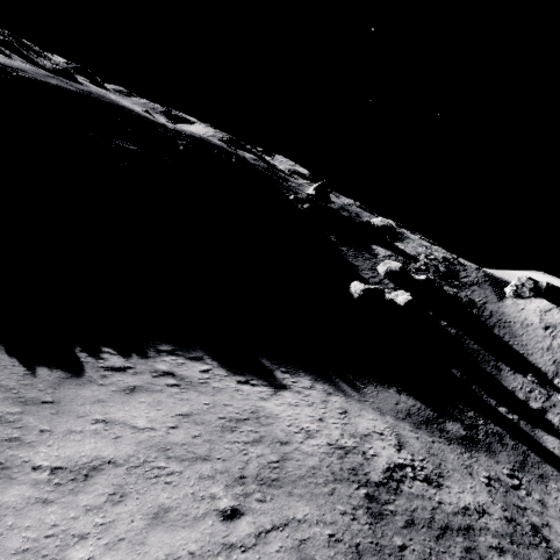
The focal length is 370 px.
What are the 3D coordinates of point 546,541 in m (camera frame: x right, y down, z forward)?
(12.77, 12.61, 17.86)

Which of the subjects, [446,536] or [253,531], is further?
[446,536]

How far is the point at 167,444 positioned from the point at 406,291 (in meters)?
33.1

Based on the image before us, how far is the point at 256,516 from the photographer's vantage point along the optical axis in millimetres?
10709

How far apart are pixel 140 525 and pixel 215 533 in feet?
6.53

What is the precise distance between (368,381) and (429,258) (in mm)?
27610

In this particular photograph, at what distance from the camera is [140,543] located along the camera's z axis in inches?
337

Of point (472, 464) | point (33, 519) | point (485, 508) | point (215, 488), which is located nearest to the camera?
point (33, 519)

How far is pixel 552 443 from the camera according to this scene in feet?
92.4

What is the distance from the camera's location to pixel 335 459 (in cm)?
1508

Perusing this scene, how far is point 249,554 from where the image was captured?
9.51 metres

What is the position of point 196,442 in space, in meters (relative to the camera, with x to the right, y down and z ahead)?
(-2.85, 5.54, 12.45)

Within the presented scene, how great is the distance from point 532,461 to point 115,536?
1095 inches

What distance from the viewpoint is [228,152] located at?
47.9 m

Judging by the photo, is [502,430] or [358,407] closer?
[358,407]

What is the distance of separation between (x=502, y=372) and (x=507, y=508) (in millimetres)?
17561

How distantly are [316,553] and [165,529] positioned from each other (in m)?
4.42

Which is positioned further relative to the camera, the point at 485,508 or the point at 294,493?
the point at 485,508

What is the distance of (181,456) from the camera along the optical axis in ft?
38.0

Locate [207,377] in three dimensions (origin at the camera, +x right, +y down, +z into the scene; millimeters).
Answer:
(-3276, 4372, 16464)

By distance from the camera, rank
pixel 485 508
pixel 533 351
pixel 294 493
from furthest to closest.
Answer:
1. pixel 533 351
2. pixel 485 508
3. pixel 294 493

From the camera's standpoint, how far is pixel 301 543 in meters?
10.6

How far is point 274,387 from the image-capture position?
60.4 ft
